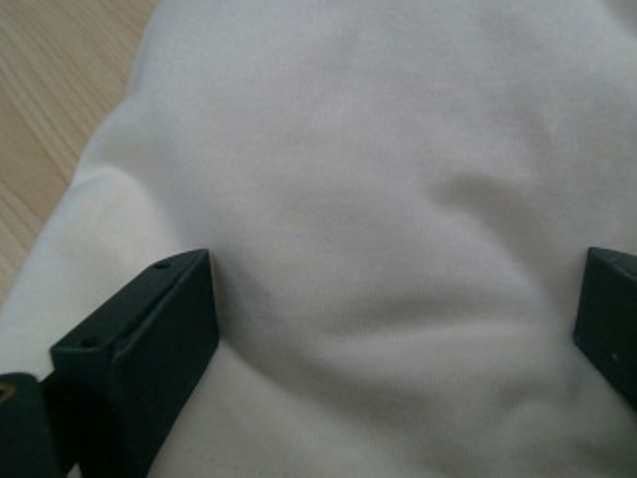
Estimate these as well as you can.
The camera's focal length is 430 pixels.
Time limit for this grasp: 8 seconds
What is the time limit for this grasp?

The time limit for this grasp is 8 seconds.

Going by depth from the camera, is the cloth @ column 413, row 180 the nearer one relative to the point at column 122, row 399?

No.

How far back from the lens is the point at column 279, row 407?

Approx. 3.6 inches.

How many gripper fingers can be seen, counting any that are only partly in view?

Two gripper fingers

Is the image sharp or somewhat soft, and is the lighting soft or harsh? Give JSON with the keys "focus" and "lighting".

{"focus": "somewhat soft", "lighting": "soft"}

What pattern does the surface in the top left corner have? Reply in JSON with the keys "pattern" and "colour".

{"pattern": "wood grain", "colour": "light brown"}

